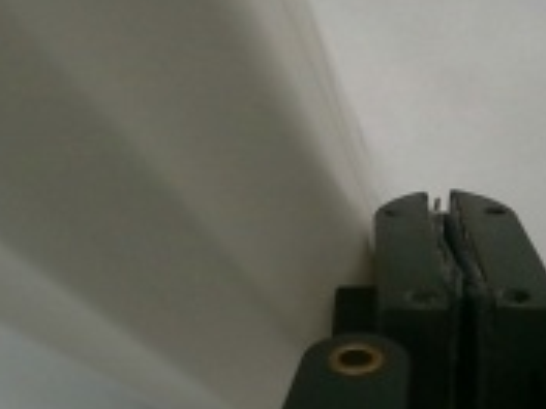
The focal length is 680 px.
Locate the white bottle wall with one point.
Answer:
[35, 103]

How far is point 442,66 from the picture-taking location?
138 mm

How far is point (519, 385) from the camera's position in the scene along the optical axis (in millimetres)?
71

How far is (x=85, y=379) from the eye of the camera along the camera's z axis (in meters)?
0.131

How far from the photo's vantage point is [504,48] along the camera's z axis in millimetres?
135

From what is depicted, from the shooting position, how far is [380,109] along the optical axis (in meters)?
0.138
